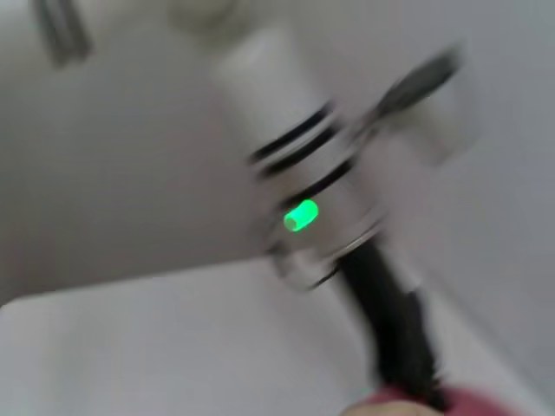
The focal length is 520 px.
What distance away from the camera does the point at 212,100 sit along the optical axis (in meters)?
0.83

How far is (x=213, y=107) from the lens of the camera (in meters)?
0.84
